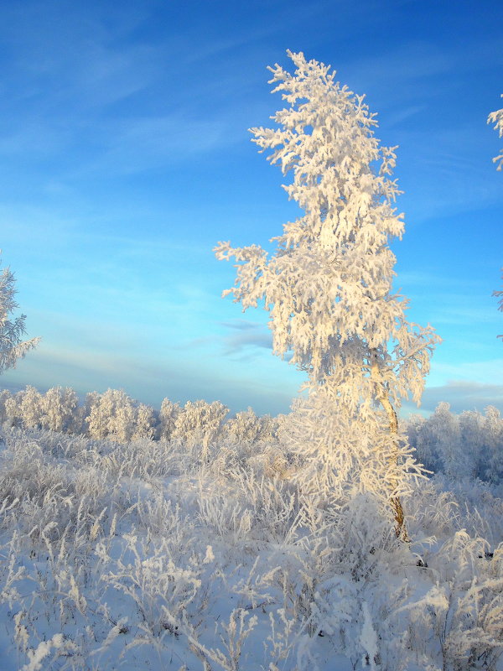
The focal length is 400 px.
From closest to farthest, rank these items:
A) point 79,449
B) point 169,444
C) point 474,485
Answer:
point 79,449 → point 169,444 → point 474,485

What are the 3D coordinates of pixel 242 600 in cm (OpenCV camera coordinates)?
(-7, 208, 313)

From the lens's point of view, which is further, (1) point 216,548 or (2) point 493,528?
(2) point 493,528

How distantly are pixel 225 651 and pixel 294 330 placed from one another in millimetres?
4107

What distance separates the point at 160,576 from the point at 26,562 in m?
1.86

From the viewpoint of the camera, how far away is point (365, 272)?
19.6 ft

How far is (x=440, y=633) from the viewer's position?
10.4ft

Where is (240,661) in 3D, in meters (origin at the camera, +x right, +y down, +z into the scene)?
(-0.08, 2.25, 2.75)

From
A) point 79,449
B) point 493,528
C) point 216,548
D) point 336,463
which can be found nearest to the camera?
point 216,548

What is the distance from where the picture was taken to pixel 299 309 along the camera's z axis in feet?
20.8

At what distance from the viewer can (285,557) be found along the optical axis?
4.26 meters

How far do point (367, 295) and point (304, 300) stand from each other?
1.16m

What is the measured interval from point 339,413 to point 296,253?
2.58 meters

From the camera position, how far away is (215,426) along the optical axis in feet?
81.0

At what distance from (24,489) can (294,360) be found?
4599 mm

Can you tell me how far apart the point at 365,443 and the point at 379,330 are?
67.2 inches

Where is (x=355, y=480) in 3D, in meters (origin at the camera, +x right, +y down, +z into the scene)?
(1.69, 2.34, 6.44)

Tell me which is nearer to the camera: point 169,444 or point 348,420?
point 348,420

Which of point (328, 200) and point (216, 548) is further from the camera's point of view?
point (328, 200)

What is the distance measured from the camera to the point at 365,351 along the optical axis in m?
6.61

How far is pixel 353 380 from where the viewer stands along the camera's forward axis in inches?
245

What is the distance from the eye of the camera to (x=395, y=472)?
5.98 m

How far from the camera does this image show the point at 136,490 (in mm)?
7164
